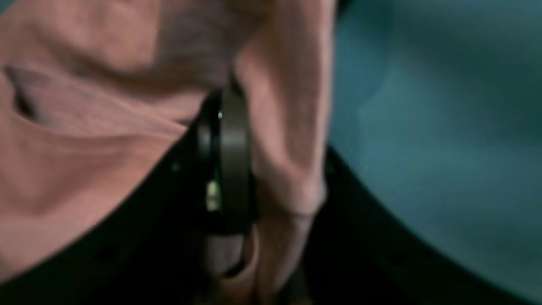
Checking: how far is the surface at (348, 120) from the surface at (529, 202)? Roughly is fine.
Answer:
5 centimeters.
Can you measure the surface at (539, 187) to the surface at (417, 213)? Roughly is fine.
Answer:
3 centimeters.
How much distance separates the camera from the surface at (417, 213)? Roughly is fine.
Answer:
10 centimeters.
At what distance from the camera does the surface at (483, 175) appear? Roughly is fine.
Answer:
10 centimeters.
